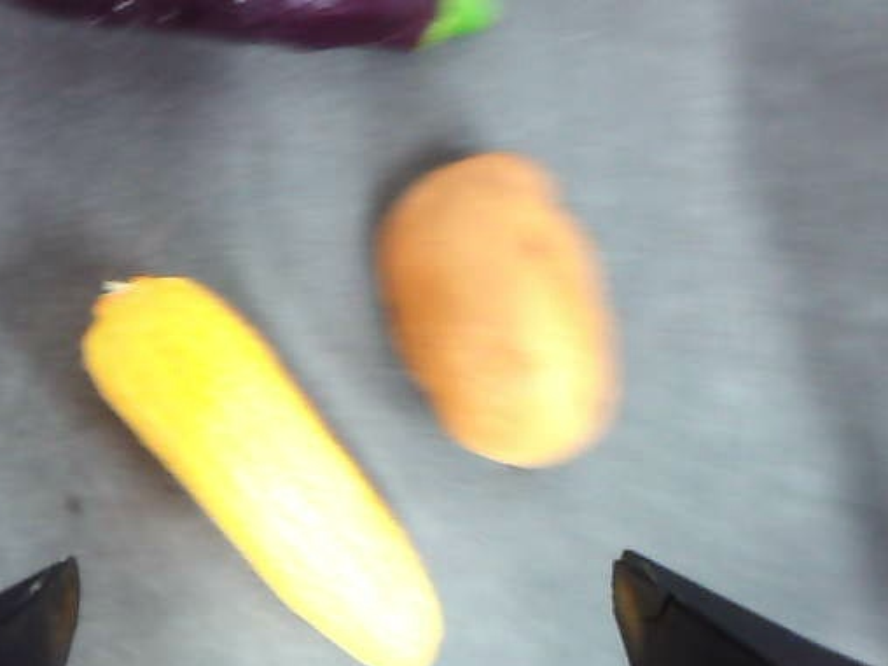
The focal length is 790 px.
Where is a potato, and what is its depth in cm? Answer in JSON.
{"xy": [495, 306], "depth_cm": 21.8}
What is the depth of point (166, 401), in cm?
20.2
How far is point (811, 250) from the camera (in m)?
0.324
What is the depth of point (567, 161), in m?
0.291
